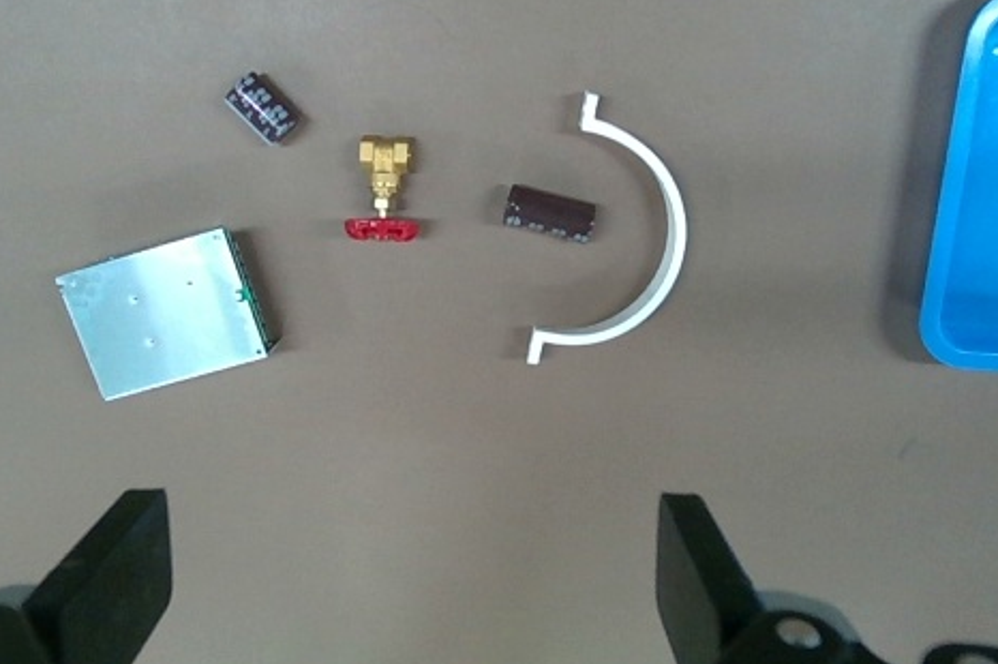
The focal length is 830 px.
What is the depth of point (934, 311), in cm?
57.8
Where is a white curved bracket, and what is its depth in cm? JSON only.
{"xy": [617, 324], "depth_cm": 59.9}
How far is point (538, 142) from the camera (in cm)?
59.9
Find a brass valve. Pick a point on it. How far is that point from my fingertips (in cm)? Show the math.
Where the fingertips would meet: at (413, 539), depth ≈ 16.4 cm
Brass valve: at (384, 157), depth ≈ 58.1 cm
Ahead = object depth - fingertip depth = 58.1 - 16.4 = 41.7 cm
Right of the fingertips ≈ -4.6 cm
Down from the fingertips ≈ -11.0 cm
Straight-line distance = sqrt(ahead^2 + right^2 + down^2) = sqrt(41.7^2 + (-4.6)^2 + (-11.0)^2) = 43.4 cm
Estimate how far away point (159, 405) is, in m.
0.646
